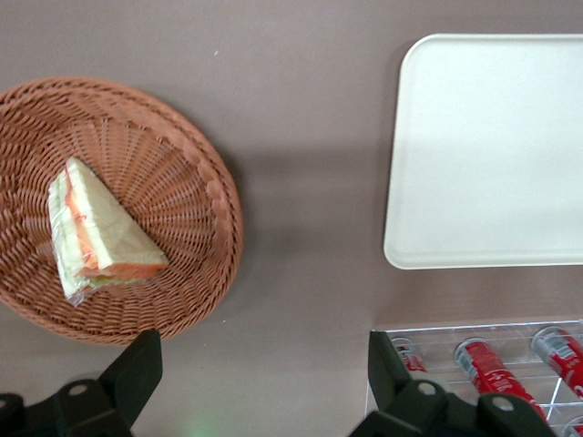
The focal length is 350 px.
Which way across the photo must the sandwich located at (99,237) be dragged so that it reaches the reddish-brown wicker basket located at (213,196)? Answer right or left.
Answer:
right
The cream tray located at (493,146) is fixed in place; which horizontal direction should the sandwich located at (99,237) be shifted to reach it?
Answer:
right
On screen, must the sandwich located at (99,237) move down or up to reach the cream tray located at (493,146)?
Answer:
up
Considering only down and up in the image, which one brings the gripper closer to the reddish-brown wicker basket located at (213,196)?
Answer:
up
